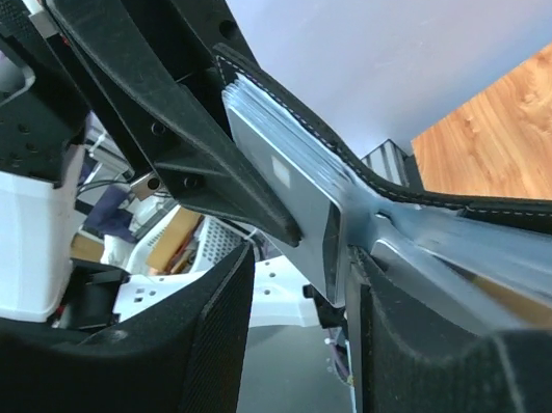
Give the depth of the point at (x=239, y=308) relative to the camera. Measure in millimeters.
115mm or so.
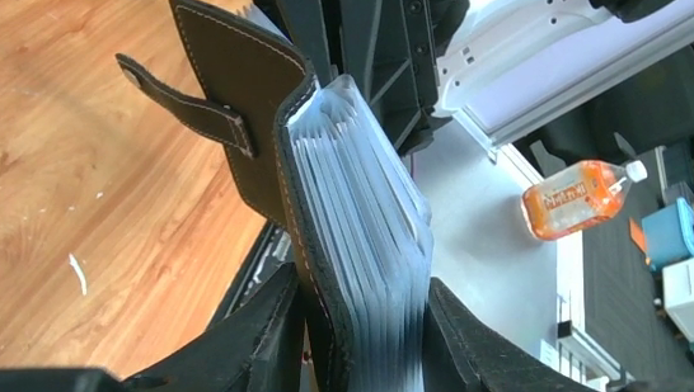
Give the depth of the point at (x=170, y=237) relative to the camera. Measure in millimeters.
493mm or so.
